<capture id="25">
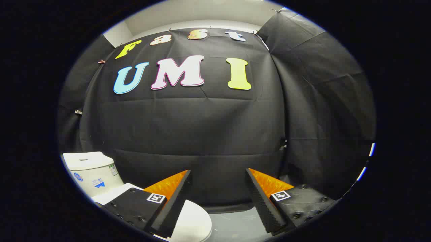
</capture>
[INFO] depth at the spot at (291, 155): 62 centimetres.
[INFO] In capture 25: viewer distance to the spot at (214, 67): 66 centimetres.
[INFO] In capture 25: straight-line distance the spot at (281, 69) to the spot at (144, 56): 115 centimetres.
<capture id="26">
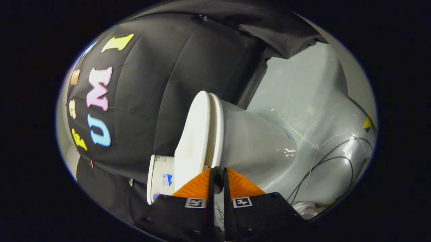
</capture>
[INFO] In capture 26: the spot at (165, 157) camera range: 56 centimetres.
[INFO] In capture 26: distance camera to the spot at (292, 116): 46 centimetres.
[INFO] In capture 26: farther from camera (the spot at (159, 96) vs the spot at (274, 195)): The spot at (159, 96).
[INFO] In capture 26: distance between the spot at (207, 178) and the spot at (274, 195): 8 centimetres.
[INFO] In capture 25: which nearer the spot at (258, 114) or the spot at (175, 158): The spot at (175, 158).
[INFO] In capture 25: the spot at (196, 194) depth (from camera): 57 centimetres.
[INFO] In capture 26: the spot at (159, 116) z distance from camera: 67 centimetres.
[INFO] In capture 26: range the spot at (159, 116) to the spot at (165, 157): 31 centimetres.
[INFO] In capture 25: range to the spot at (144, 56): 59 centimetres.
